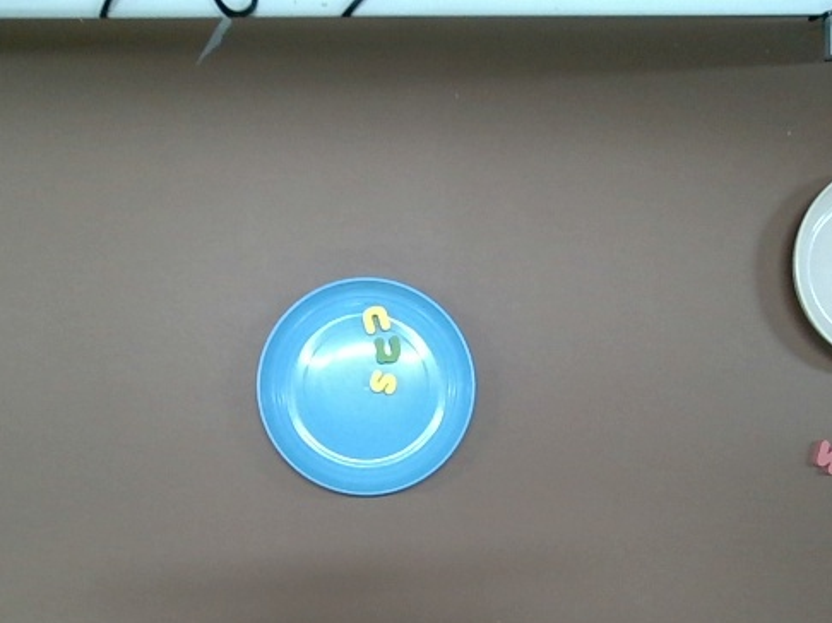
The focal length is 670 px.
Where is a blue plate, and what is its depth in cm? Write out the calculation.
Pixel: (367, 375)
Edge pixels: (257, 387), (475, 387)
Span in pixels = 475 − 257 = 218 px
True span ≈ 19.7 cm
Depth = focal length × true span ÷ span in pixels = 670 × 19.7 ÷ 218 = 60.5 cm
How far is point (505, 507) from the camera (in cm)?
62.9
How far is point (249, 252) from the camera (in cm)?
62.2
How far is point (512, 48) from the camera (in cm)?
63.3
